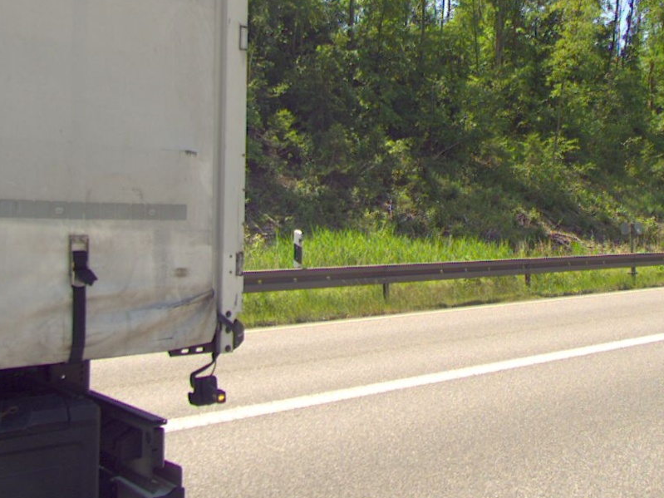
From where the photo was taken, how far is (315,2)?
10.4 feet

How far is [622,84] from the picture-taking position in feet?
216

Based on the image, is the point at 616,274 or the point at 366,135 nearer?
the point at 616,274

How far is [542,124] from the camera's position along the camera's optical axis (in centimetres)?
5935

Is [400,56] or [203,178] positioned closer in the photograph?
[203,178]

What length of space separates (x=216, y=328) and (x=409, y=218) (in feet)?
82.2

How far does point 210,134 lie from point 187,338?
27.1m

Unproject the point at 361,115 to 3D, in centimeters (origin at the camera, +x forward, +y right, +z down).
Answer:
(4353, 160, -685)

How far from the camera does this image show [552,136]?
5905 centimetres

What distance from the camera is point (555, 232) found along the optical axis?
41.3 m

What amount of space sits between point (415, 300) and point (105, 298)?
5.48 meters

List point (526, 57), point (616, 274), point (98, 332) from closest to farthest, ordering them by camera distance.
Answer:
point (98, 332) < point (616, 274) < point (526, 57)

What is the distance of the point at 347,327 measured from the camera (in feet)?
37.0

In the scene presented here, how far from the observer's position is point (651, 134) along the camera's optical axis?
65.2m

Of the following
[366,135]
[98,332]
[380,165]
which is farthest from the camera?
[366,135]

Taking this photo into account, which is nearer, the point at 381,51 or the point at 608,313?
the point at 608,313

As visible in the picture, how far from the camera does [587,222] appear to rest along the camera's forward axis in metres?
43.7

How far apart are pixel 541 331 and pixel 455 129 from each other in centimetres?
3980

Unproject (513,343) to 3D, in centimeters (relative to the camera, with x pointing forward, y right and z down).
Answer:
(977, 214, 107)

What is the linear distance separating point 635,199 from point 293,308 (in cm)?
4529

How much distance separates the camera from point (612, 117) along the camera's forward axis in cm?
6467

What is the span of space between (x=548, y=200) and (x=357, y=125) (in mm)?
11835

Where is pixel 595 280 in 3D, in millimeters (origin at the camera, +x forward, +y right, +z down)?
(18013, 5735, 657)
